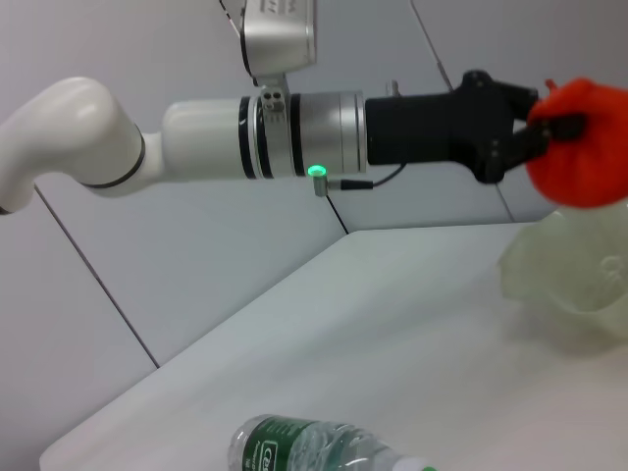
Q1. Depth estimate for point 481,336, please. [m]
A1. 0.524 m.

Q2. Tell me the distance from the camera to point 376,297. [m]
A2. 0.724 m.

Q3. Taking depth into account, what's the distance between point 412,421 and point 335,73 (m)?
A3. 0.531 m.

Q4. between point 335,73 and point 412,421 which is further from camera
A4. Point 335,73.

Q5. Estimate depth: point 354,214. [m]
A5. 1.017 m.

Q6. Measure how far point 354,214 and point 113,19 are from each other. [m]
A6. 0.477 m.

Q7. What distance is there between point 376,297 and point 481,336 (m)?
A7. 0.213 m.

